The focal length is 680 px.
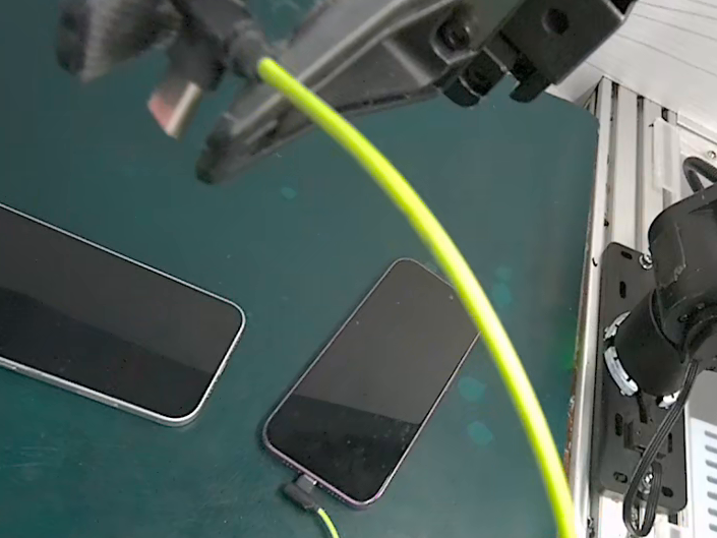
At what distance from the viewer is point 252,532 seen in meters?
0.370

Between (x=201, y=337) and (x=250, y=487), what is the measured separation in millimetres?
83

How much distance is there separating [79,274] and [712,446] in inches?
15.89

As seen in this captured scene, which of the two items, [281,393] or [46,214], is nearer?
[281,393]

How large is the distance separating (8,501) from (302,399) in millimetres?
128

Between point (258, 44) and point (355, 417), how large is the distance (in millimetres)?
323

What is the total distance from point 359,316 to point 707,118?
1.470 ft

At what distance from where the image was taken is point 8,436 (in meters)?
0.377

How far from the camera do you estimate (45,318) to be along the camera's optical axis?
0.407 meters

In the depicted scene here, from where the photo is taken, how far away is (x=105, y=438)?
1.259 feet

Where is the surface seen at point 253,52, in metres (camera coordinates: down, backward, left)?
(-0.028, -0.103, 0.013)

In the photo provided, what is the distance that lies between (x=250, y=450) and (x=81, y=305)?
0.110 metres

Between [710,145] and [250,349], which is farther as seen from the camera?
[710,145]

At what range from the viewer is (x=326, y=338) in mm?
437

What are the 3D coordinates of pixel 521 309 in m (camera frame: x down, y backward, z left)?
(0.027, -0.477, -0.115)

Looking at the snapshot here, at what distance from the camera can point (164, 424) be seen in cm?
39.2

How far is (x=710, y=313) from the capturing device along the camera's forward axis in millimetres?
360

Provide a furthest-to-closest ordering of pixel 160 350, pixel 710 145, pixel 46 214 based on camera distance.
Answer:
pixel 710 145 > pixel 46 214 > pixel 160 350

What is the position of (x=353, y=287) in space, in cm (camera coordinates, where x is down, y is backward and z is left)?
(1.1, -46.1, -0.1)

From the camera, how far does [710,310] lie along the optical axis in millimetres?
360

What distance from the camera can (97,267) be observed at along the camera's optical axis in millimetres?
427

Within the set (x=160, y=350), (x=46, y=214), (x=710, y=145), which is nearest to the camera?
(x=160, y=350)

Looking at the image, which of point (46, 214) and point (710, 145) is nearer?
point (46, 214)
